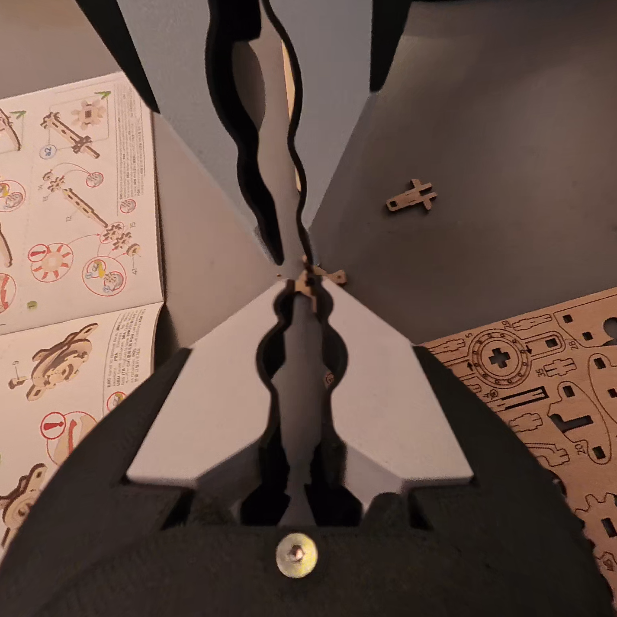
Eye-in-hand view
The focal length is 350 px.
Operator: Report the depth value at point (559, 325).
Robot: I'd say 5.8 in.
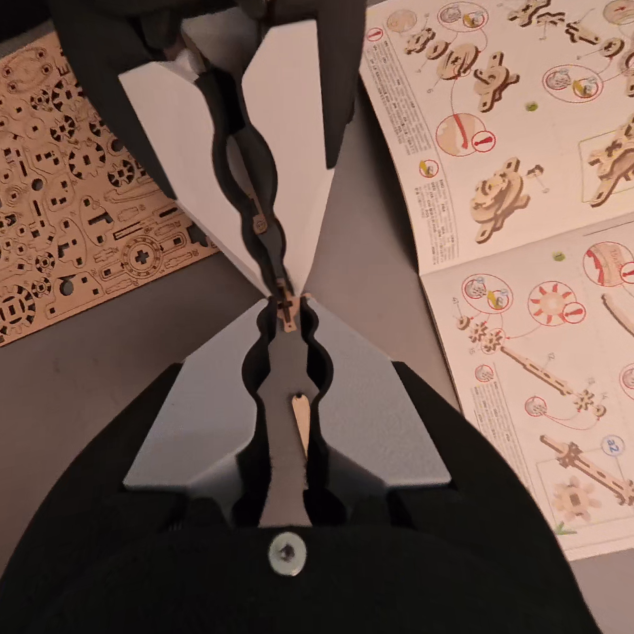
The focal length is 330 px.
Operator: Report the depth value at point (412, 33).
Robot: I'd say 7.0 in.
